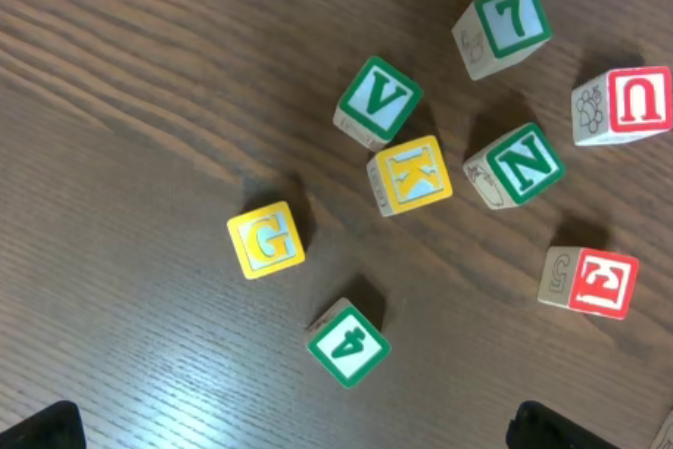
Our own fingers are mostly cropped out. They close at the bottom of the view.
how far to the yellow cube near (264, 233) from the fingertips Around 13.9 centimetres
